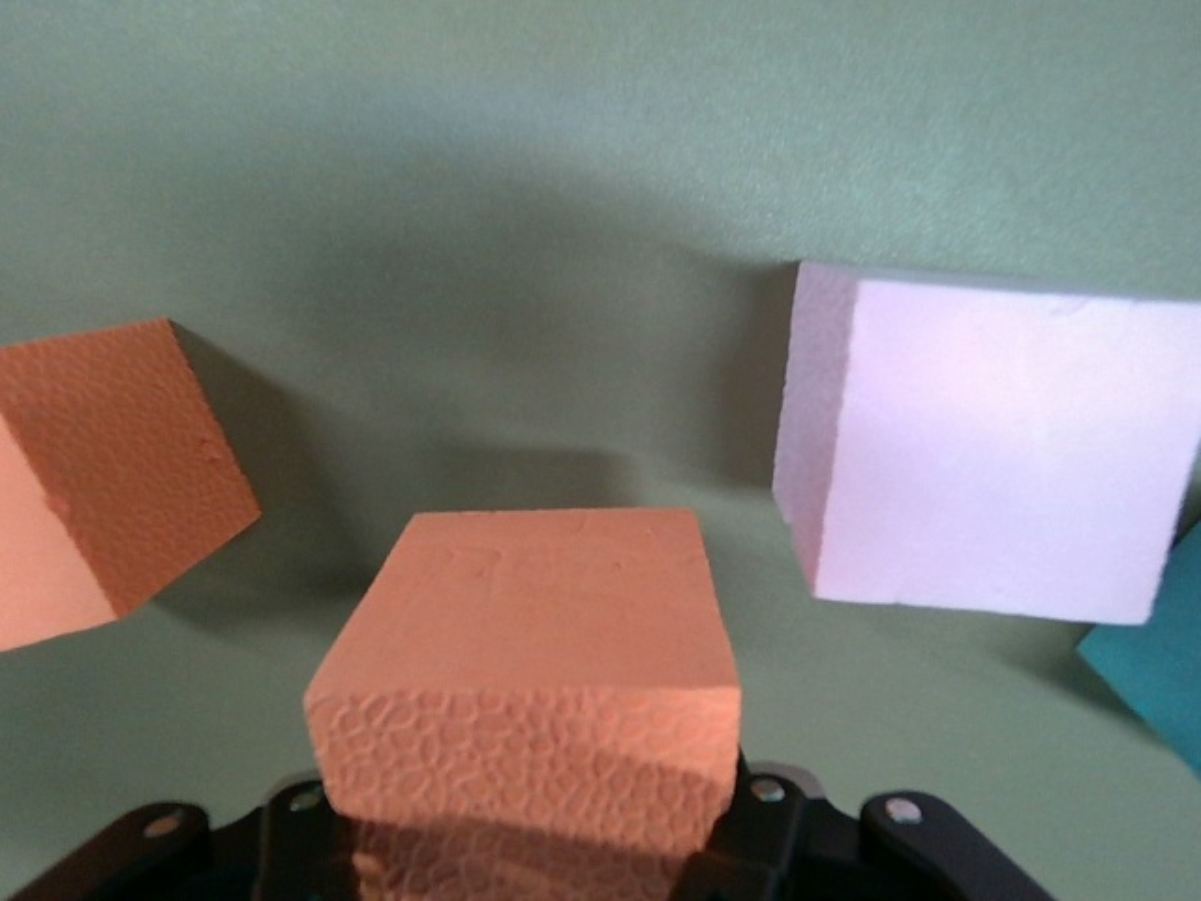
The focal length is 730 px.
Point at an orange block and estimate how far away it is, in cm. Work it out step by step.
Position in the image: (122, 483)
Edges: (86, 332), (134, 608)
Span in pixels = √((134 − 86)² + (608 − 332)²) = 280 px
Physical span ≈ 6.4 cm
Depth = focal length × physical span / span in pixels = 730 × 6.4 / 280 = 16.7 cm
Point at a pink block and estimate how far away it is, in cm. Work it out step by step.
Position in the image: (986, 451)
Edges: (971, 609), (1004, 288)
Span in pixels = √((1004 − 971)² + (609 − 288)²) = 323 px
Physical span ≈ 5.8 cm
Depth = focal length × physical span / span in pixels = 730 × 5.8 / 323 = 13.1 cm
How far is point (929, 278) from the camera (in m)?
0.13
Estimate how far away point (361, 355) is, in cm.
18.9
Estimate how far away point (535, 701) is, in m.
0.10
